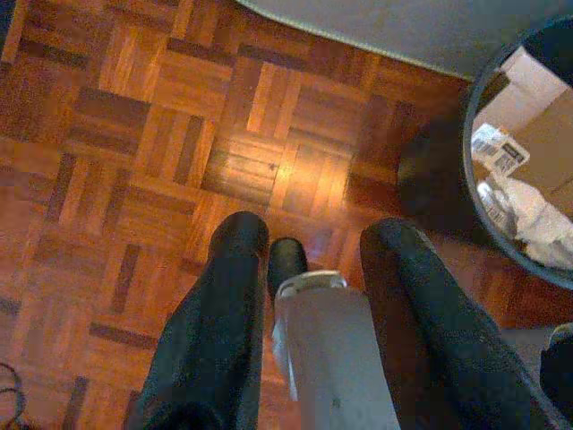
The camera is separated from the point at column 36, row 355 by 0.617 m.
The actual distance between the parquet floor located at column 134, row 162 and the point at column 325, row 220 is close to 0.347 m.
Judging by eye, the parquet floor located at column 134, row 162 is 0.626 m from the camera.
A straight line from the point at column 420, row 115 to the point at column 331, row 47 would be 0.196 m long.
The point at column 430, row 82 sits 0.637 m from the camera.
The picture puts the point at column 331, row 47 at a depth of 0.635 m.
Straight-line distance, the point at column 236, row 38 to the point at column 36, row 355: 0.648 m.
